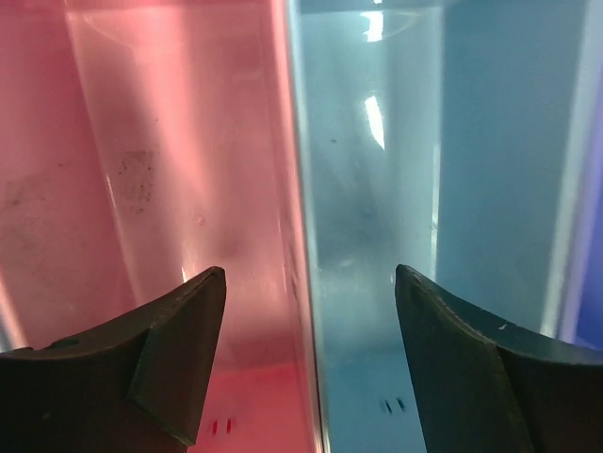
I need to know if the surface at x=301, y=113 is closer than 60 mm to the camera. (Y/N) N
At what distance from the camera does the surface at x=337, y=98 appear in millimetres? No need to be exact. 148 mm
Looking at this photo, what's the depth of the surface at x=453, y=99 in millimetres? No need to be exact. 153 mm
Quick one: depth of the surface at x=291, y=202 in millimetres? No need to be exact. 156 mm
